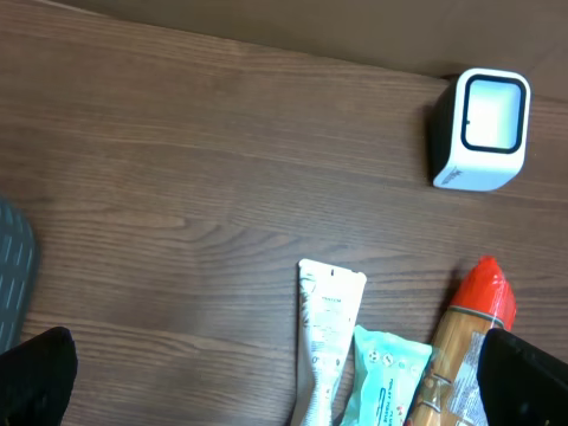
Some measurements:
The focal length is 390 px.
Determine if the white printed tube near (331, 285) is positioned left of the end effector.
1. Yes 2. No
2. No
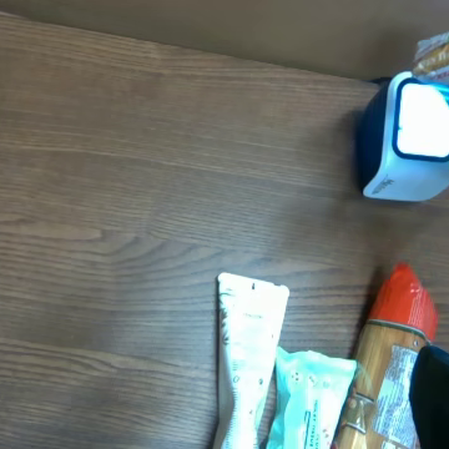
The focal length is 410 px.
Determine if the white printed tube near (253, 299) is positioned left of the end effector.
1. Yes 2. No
2. No
